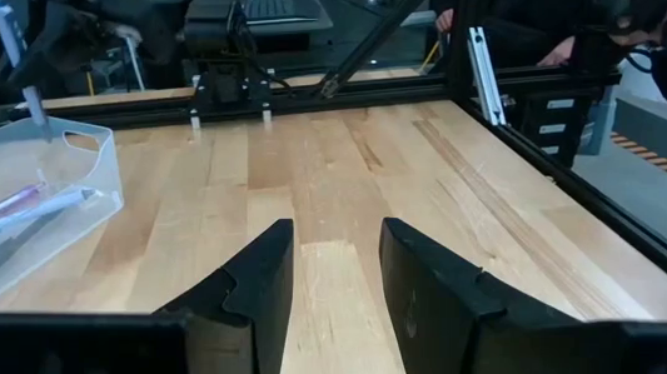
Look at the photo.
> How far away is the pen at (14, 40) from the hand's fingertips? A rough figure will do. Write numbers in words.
Thirty-seven centimetres.
